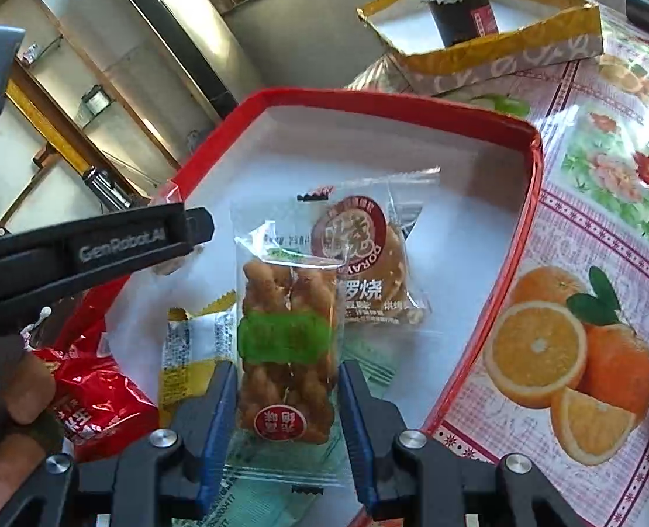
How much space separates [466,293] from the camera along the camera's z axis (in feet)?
0.438

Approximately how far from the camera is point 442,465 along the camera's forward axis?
2.59 inches

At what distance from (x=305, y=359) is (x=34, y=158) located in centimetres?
199.2

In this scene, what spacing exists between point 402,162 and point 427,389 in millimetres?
116

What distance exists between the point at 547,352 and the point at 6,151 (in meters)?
2.076

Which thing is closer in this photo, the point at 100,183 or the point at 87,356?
the point at 87,356

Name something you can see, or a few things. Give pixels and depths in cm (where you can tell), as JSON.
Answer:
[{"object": "red-rimmed tray", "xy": [532, 200], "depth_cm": 12.0}, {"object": "floral tablecloth", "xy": [639, 177]}]

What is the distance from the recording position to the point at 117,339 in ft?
0.623

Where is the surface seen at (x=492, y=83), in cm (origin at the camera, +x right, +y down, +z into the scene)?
(12.1, -12.6, 21.1)

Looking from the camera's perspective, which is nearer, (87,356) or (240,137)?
(87,356)

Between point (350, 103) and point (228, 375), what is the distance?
0.168 m

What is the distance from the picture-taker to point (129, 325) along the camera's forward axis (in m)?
0.192

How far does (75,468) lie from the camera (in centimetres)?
5.6

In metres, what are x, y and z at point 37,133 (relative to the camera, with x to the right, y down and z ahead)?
(-1.424, -0.697, 1.311)

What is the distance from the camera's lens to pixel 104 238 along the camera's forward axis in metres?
0.090

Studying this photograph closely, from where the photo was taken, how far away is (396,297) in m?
0.128

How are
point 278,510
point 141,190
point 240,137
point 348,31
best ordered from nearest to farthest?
point 278,510 < point 240,137 < point 348,31 < point 141,190

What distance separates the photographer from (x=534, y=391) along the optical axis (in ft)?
0.375
